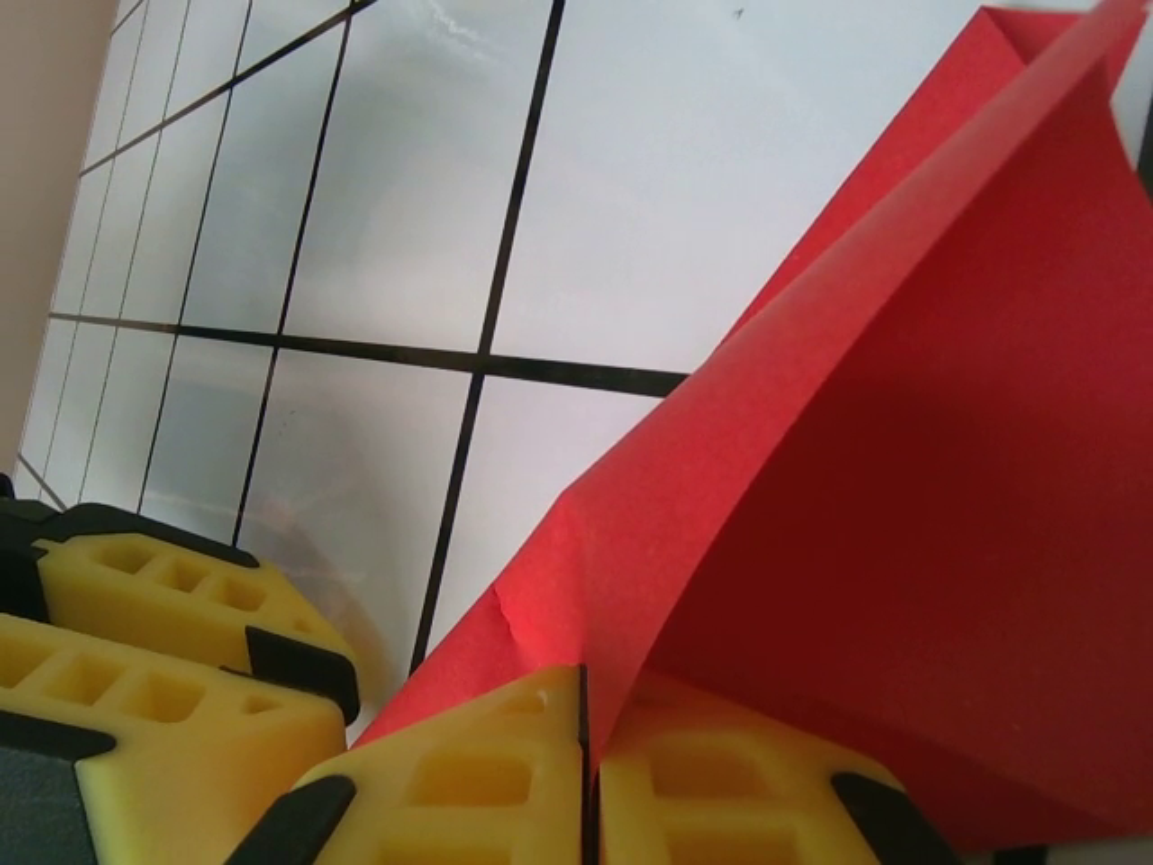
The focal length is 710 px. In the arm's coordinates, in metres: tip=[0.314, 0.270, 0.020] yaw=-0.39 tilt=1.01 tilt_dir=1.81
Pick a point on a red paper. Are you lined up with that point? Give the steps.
Red paper: pixel (874, 532)
Going straight down, the gripper lands at: (641, 698)
Offset right in the picture ≈ 0.039 m
Offset up in the picture ≈ 0.017 m
Picture right, in the arm's axes = (cos(yaw), sin(yaw)) = (cos(-0.39), sin(-0.39)) = (0.925, -0.380)
Picture up, in the arm's axes = (-sin(yaw), cos(yaw)) = (0.380, 0.925)
Move = offset right × picture right + offset up × picture up = 0.039 × (0.925, -0.380) + 0.017 × (0.380, 0.925) = (0.043, 0.001) m
New position = tip + move = (0.314, 0.270) + (0.043, 0.001) = (0.357, 0.271) m
Length of the move = √(0.043² + 0.001²) = 0.043 m
Lined up (within 0.02 m)? 0.043 ≥ 0.02, so no
